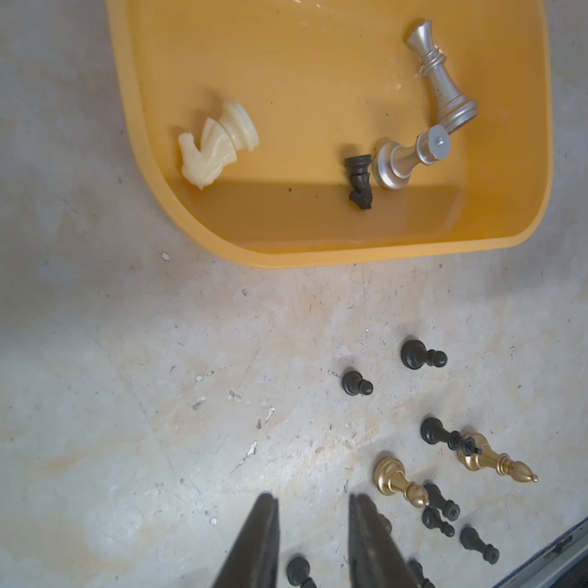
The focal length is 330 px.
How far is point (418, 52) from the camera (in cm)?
23.2
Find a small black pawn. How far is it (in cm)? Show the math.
Location: (417, 355)
Opposite edges: (401, 348), (440, 366)
Size in pixels = √((440 − 401)² + (366 − 348)²) = 43 px
Physical size ≈ 2.9 cm
Distance = focal length × physical size ÷ size in pixels = 330 × 2.9 ÷ 43 = 22.3 cm
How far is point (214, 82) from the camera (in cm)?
17.9
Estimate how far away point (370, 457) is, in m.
0.239
